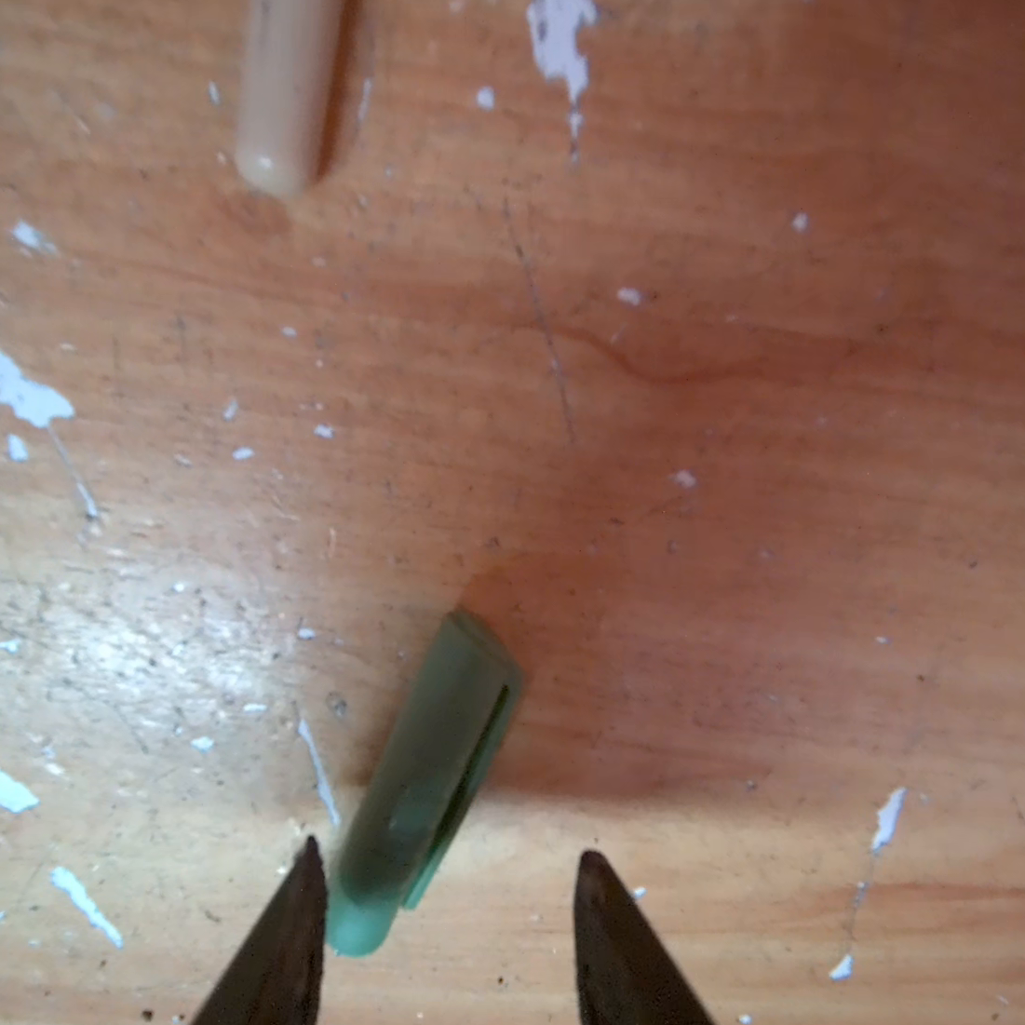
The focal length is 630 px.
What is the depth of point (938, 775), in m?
0.113
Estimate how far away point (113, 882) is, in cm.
11.4
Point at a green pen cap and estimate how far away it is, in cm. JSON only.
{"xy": [427, 772], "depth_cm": 9.8}
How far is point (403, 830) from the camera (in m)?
0.099
